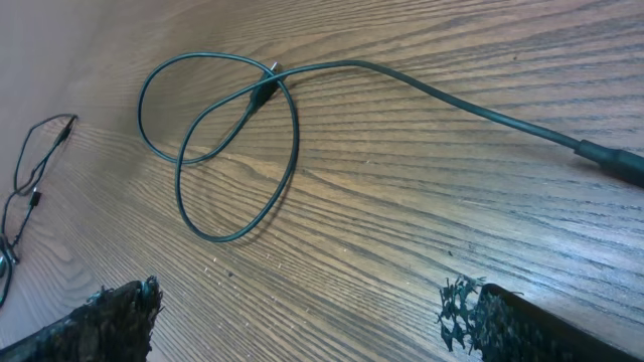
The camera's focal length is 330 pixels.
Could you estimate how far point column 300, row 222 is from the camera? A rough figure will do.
0.22 meters.

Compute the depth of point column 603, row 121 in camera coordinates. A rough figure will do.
0.14 meters.

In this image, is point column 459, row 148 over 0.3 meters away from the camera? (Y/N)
N.

